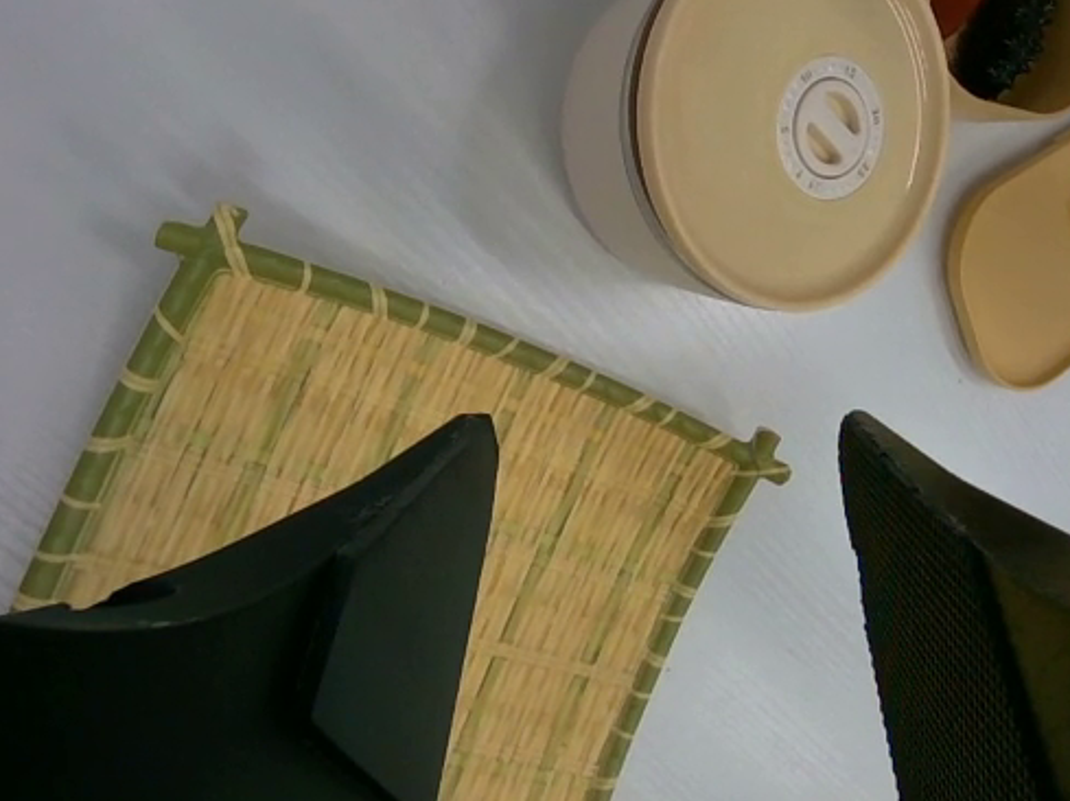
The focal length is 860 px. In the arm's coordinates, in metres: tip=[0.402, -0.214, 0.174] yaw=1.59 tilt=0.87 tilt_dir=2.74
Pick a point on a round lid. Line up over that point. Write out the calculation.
Round lid: pixel (791, 106)
Going straight down, the gripper lands at: (474, 345)
Offset right in the image ~ 0.080 m
Offset up in the image ~ 0.073 m
Image right, in the arm's axes = (cos(yaw), sin(yaw)) = (cos(1.59), sin(1.59)) = (-0.019, 1.000)
Image up, in the arm's axes = (-sin(yaw), cos(yaw)) = (-1.000, -0.019)
Move = offset right * image right + offset up * image up = 0.080 * (-0.019, 1.000) + 0.073 * (-1.000, -0.019) = (-0.075, 0.079) m
Target = tip + move = (0.402, -0.214) + (-0.075, 0.079) = (0.327, -0.135) m
Length of the move = sqrt((-0.075)**2 + 0.079**2) = 0.109 m
Already lined up (within 0.02 m)? 0.109 >= 0.02, so no
